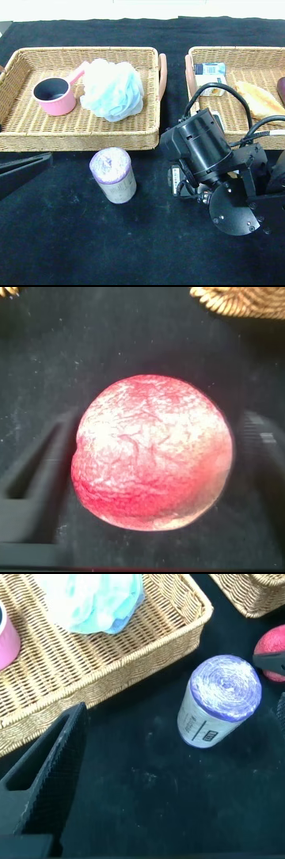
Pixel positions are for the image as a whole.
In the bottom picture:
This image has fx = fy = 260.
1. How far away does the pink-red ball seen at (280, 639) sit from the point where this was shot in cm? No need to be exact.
30 cm.
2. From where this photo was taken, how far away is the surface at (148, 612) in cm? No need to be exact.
38 cm.
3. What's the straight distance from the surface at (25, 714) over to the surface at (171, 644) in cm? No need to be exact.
18 cm.
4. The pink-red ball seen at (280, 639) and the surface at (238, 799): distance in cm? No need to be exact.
20 cm.
